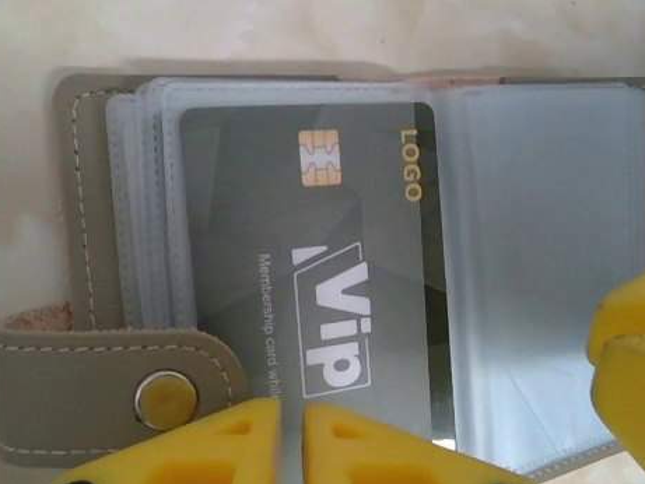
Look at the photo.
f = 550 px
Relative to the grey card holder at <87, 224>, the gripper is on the right.
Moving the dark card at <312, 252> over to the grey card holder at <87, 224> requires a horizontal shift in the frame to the left.
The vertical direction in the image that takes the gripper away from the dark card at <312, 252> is down.
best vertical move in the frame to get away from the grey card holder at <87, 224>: down
